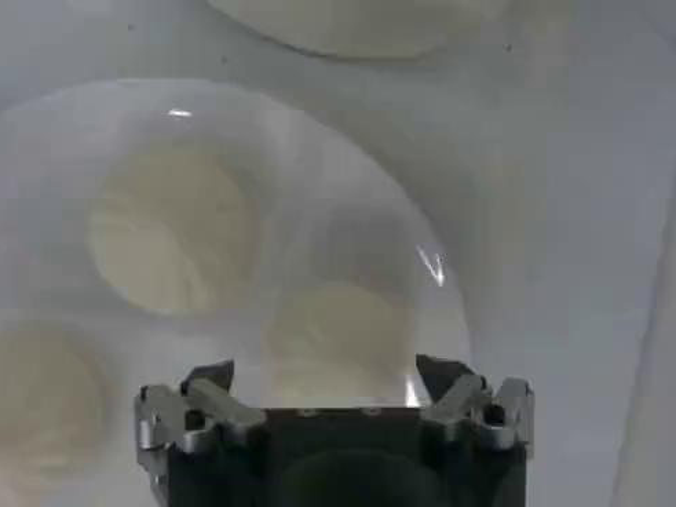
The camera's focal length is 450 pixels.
measured depth of the spot at pixel [405, 137]: 27.1 cm
depth at the spot at pixel [103, 270]: 21.7 cm
range to the spot at pixel [150, 108]: 21.2 cm
the spot at pixel [303, 263] z distance from camera: 23.9 cm
sensor-to-spot at pixel [25, 463] distance: 20.4 cm
lens-to-spot at pixel [251, 367] distance: 23.5 cm
